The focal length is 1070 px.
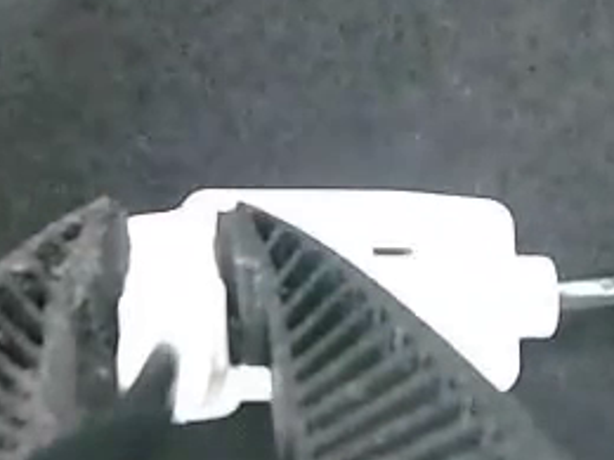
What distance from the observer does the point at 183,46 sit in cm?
17.6

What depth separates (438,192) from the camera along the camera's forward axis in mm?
178

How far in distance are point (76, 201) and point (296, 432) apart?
0.281ft

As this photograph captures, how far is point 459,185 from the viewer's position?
0.178 metres

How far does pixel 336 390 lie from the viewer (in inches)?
4.02

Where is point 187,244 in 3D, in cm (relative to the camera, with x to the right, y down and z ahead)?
(-1.5, 0.2, 13.6)

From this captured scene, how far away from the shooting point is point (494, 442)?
0.095 m

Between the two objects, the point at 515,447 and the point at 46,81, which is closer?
the point at 515,447

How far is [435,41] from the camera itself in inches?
7.06

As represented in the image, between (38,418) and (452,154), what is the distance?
0.322 ft

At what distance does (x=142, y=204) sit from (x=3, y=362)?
0.234 feet

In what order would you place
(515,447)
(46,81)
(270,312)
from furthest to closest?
(46,81) > (270,312) > (515,447)

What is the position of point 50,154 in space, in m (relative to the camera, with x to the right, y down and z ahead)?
(-0.042, -0.012, 0.173)

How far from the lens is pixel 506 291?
14.9cm

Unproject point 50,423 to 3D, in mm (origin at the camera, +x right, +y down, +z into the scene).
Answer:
(-23, 17, 98)

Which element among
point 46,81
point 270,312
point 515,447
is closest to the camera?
point 515,447

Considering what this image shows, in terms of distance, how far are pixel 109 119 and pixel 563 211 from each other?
0.249 feet

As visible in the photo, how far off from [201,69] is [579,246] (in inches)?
2.68

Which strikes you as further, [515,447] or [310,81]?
[310,81]

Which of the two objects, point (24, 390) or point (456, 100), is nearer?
point (24, 390)

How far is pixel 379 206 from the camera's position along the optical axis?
0.506ft

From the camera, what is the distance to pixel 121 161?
0.173 m

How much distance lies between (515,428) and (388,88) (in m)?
0.092
